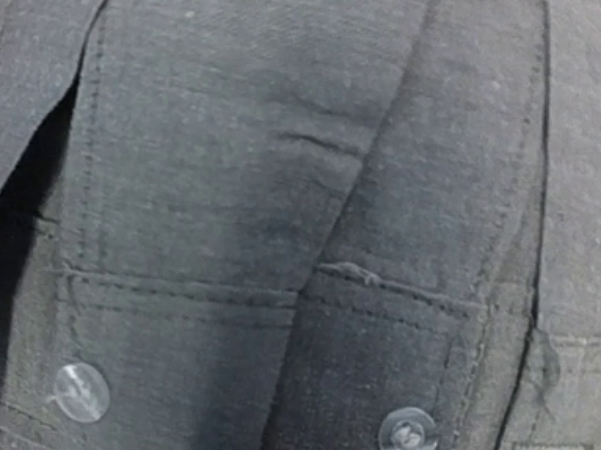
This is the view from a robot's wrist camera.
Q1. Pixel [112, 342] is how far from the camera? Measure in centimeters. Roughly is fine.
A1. 10

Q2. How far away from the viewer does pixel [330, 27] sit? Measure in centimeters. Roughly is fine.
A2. 10

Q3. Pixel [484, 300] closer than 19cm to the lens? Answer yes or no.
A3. Yes.

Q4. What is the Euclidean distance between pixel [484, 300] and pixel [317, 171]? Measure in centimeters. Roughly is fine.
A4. 4

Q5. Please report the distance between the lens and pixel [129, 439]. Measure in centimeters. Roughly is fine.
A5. 10

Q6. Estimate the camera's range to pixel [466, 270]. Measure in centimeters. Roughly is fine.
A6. 10

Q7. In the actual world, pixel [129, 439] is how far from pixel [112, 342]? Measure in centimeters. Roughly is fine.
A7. 2

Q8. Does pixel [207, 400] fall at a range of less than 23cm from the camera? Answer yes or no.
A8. Yes.

